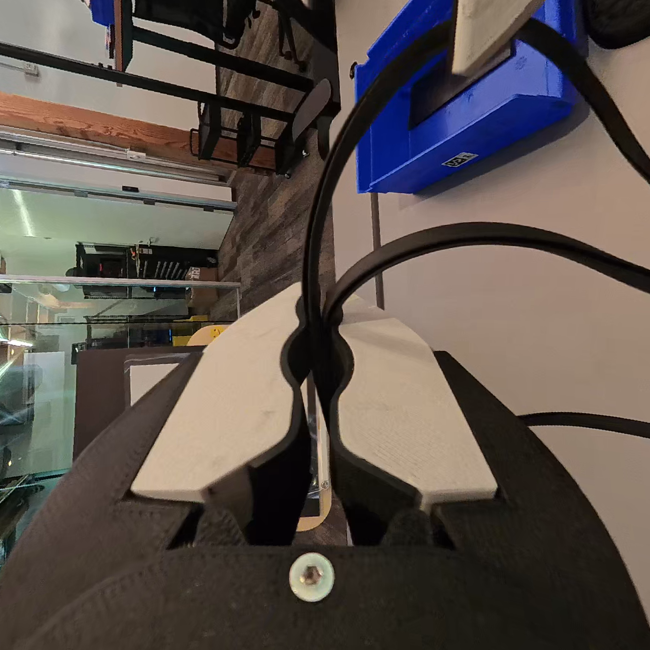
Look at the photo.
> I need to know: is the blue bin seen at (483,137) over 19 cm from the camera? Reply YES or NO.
YES
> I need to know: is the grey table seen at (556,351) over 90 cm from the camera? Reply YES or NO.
NO
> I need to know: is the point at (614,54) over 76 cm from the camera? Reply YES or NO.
NO
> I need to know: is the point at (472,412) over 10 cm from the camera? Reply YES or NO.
NO
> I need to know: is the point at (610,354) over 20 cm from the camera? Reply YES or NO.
YES
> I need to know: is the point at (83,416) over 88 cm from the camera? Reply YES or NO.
NO
